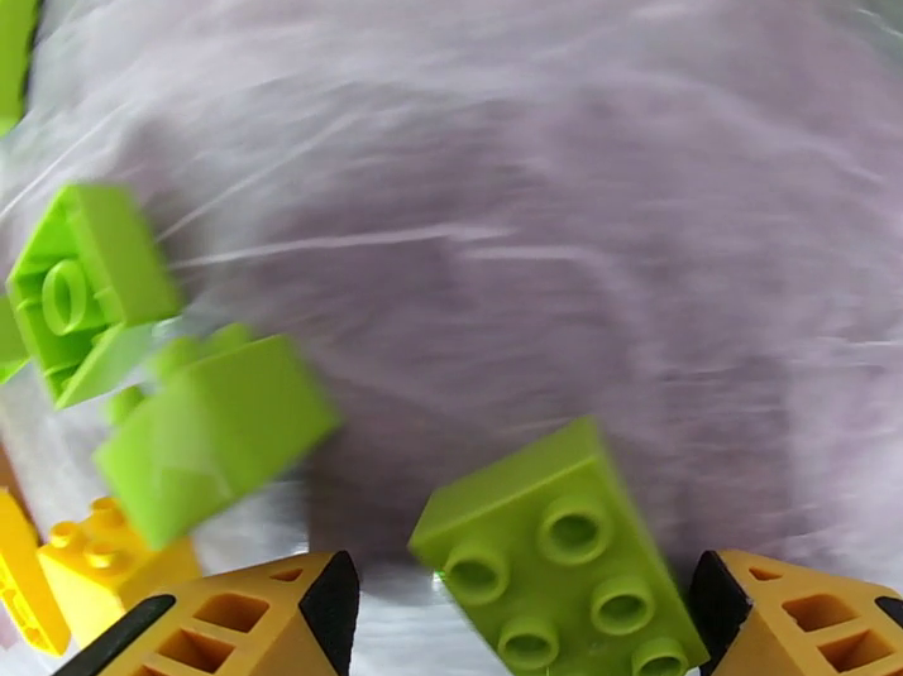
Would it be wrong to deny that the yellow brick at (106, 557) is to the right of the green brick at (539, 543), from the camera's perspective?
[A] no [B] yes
[A]
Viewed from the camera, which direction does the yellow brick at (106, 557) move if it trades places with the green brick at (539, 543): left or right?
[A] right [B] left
[A]
